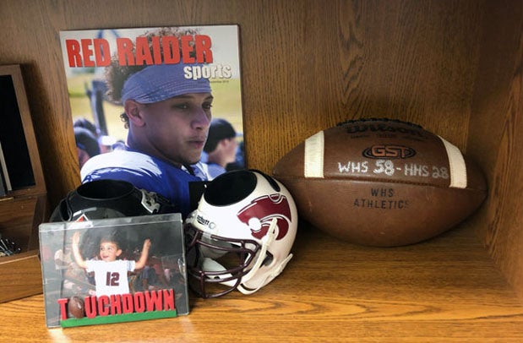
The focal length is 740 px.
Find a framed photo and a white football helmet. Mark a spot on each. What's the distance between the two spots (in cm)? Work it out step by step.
Framed photo: at (113, 269), depth ~ 79.4 cm
White football helmet: at (239, 234), depth ~ 84.0 cm
Gap across the image ~ 13.7 cm
Depth gap = 84.0 - 79.4 = 4.6 cm
Total distance = sqrt(gap across the image**2 + depth gap**2) = sqrt(13.7**2 + 4.6**2) = 14.5 cm
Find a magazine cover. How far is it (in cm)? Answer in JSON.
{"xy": [156, 106], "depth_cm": 96.5}
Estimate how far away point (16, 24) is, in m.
0.923
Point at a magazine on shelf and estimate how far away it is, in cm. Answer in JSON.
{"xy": [151, 53], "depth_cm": 93.8}
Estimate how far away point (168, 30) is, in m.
0.934
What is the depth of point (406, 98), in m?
0.975
